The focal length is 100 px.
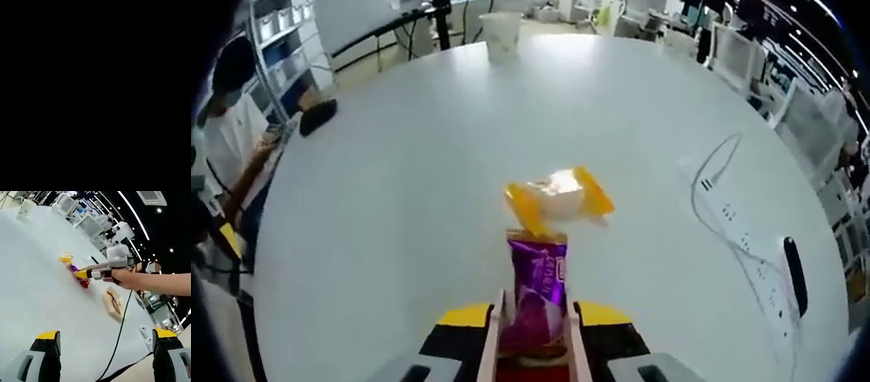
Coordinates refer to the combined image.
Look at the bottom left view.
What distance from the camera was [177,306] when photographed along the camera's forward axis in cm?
383.1

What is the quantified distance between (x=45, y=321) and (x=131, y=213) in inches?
216.57

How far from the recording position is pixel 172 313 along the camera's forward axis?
4.007 meters

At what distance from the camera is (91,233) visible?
5.353 feet

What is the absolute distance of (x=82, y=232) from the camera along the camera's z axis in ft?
5.297

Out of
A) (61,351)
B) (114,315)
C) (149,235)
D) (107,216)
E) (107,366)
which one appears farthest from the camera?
(149,235)

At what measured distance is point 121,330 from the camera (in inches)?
16.43

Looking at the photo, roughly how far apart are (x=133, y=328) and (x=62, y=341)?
1.756 ft

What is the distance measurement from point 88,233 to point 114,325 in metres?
1.729

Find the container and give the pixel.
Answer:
[114,302]

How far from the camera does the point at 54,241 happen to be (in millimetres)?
400

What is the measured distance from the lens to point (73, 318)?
0.250 m

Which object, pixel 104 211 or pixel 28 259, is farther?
pixel 104 211

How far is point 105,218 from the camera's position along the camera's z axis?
189.0cm

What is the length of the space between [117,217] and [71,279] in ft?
21.700

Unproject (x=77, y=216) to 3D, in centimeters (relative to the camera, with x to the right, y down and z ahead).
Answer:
(-59.2, -210.1, 226.3)

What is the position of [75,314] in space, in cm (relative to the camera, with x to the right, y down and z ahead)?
(-5.9, 8.1, 26.5)

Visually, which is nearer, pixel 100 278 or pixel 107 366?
pixel 107 366
